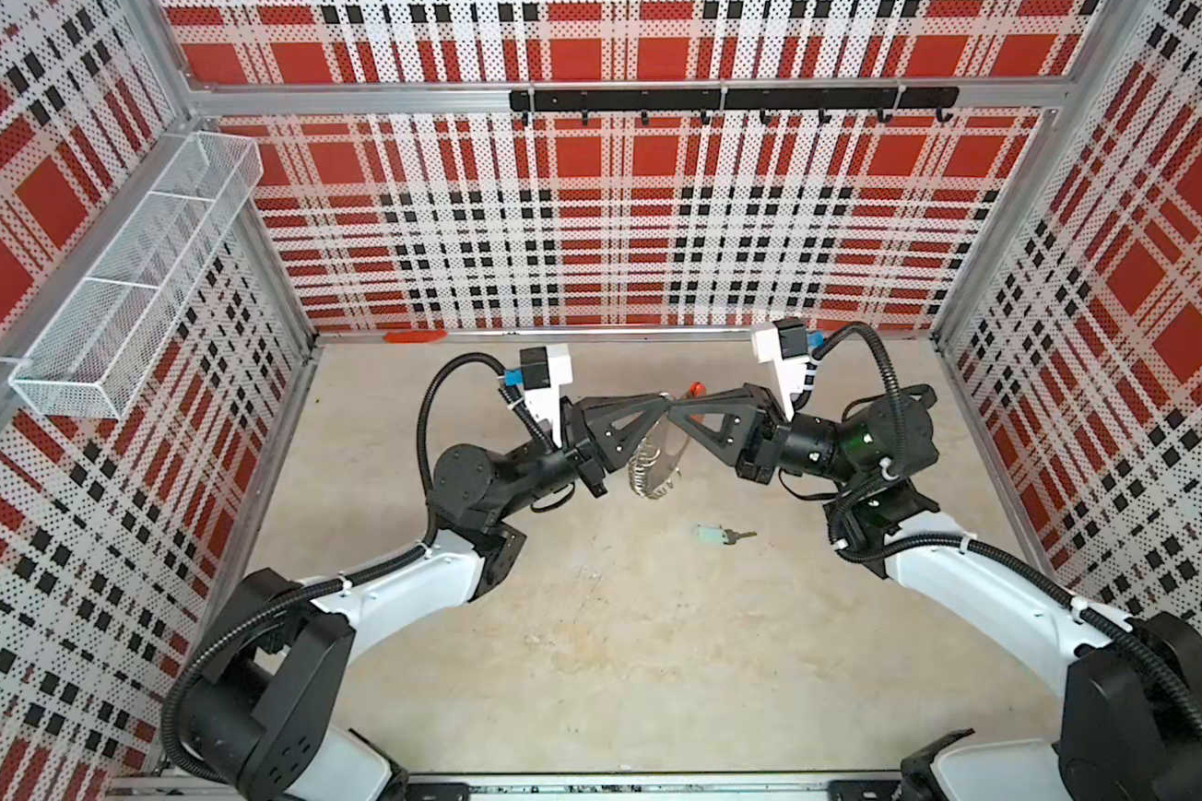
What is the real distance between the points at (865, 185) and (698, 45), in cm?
36.1
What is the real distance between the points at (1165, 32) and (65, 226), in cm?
127.8
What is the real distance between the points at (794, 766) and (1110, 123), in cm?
91.1
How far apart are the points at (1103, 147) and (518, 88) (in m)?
0.782
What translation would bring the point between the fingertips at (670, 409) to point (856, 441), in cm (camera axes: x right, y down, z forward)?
15.8, 2.7, -5.9
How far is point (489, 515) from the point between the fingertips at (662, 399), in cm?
20.0
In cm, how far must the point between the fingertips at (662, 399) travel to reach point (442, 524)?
24.1
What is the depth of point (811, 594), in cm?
92.3
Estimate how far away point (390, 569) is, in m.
0.549
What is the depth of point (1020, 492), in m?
1.076
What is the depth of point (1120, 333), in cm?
86.4
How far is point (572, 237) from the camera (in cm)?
114.5
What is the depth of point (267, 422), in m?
1.176
